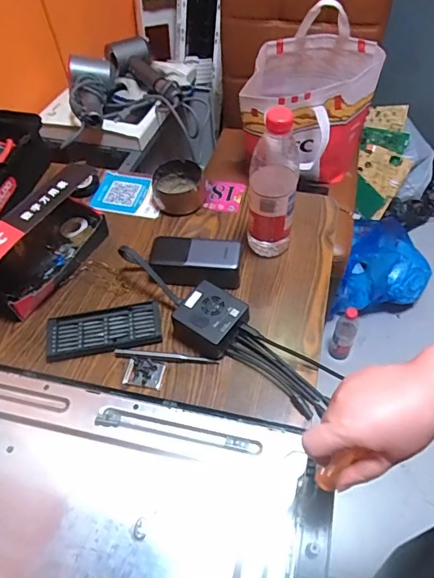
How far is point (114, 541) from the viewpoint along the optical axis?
0.472 metres

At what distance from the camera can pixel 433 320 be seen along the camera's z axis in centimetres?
141.6

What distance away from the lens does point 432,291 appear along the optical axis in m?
1.432

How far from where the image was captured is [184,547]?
47.0cm

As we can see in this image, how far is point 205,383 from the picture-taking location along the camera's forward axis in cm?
58.8

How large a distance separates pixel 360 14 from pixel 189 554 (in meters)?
1.196

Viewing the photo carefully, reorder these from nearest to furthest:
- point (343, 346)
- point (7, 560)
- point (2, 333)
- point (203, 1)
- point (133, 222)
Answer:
1. point (7, 560)
2. point (2, 333)
3. point (133, 222)
4. point (343, 346)
5. point (203, 1)

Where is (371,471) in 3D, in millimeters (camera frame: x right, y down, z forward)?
(122, 144, 362)

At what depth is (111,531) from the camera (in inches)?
18.84

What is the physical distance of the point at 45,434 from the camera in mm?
540

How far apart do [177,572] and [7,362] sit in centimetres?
34.2

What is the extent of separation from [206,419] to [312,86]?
0.928 m

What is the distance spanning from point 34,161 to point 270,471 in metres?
0.607

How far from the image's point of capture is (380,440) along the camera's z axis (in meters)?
0.342

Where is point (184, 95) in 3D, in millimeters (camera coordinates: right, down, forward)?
(-72, -432, 1027)

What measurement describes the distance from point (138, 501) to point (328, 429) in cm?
24.9

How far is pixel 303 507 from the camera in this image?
47.7 cm

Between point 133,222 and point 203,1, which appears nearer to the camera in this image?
point 133,222

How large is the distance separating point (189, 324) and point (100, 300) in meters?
0.161

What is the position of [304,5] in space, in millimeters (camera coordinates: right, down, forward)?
(213, -690, 1122)

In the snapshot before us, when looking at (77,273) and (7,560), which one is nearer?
(7,560)

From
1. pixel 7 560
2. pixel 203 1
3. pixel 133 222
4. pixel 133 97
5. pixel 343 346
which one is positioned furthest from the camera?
pixel 203 1

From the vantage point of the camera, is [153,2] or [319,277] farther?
[153,2]
